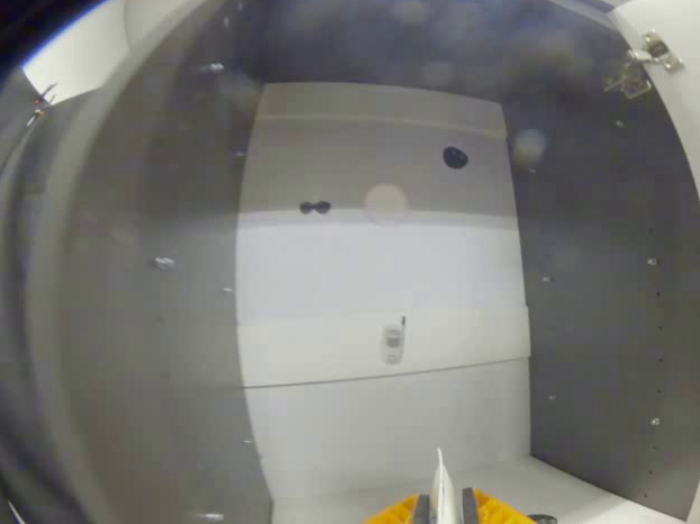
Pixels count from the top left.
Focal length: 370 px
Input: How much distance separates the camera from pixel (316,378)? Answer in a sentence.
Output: In camera coordinates, pixel (316,378) has a depth of 0.383 m.
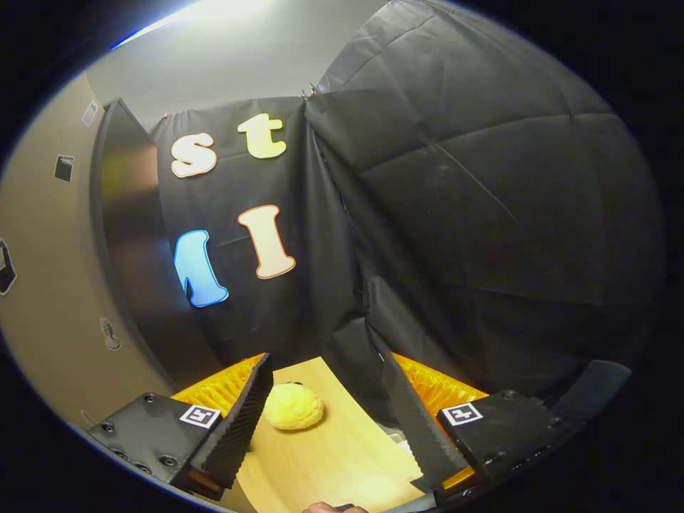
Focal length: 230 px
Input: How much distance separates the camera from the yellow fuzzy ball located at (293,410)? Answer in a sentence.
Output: In camera coordinates, the yellow fuzzy ball located at (293,410) has a depth of 0.400 m.
